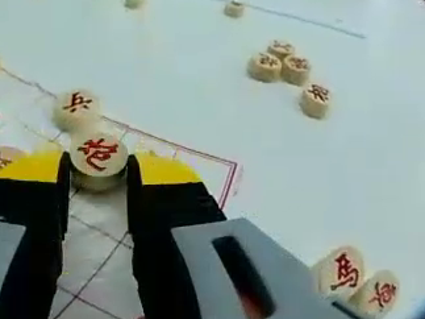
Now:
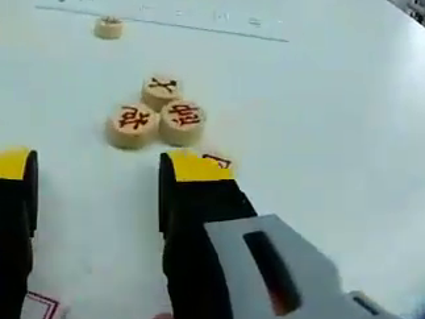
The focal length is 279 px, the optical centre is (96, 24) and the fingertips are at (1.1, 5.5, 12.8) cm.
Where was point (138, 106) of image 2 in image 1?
[268, 55]
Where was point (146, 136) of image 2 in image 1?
[277, 73]
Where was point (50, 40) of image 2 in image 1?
[190, 13]
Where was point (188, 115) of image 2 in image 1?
[299, 63]
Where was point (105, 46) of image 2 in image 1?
[232, 22]
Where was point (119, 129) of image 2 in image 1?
[260, 65]
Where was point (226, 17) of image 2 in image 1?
[318, 14]
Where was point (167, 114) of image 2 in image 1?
[288, 61]
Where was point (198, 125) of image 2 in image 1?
[305, 71]
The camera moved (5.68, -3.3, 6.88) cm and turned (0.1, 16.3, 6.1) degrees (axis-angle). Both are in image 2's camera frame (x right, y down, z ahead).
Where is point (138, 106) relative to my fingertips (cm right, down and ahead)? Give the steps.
Match in image 1: (268, 55)
Lens distortion: noticeable, but triangulation still works here
Corrected for the turn = (268, 55) rotated by (-0.1, -16.3, -6.1) degrees = (175, 39)
Disparity in y = 39 - 106 = -67 px
Pixels from centre = 39 - 24 = 15 px
Depth = (focal length * move down - pixels from centre * move ahead) / disparity = (279 * (-3.3) - 15 * 6.88) / (-67) = (-920.7 - 103.2) / (-67) = -1023.9 / (-67) = 15.3 cm
Right of the camera ~ 2.4 cm
Down from the camera ~ 4.7 cm
From the fingertips = (right, down, depth) - fingertips = (2.4, 4.7, 15.3) - (1.1, 5.5, 12.8) = (1.3, -0.8, 2.5) cm
Between the fingers? no
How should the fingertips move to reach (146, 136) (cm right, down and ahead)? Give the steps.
Match in image 1: (277, 73)
Lens distortion: noticeable, but triangulation still works here
Corrected for the turn = (277, 73) rotated by (-0.1, -16.3, -6.1) degrees = (183, 54)
Disparity in y = 54 - 136 = -82 px
Pixels from centre = 54 - 24 = 30 px
Depth = (focal length * move down - pixels from centre * move ahead) / disparity = (279 * (-3.3) - 30 * 6.88) / (-82) = (-920.7 - 206.4) / (-82) = -1127.1 / (-82) = 13.7 cm
Right of the camera ~ 2.7 cm
Down from the camera ~ 5.9 cm
From the fingertips = (right, down, depth) - fingertips = (2.7, 5.9, 13.7) - (1.1, 5.5, 12.8) = (1.6, 0.4, 0.9) cm
Between the fingers? maybe
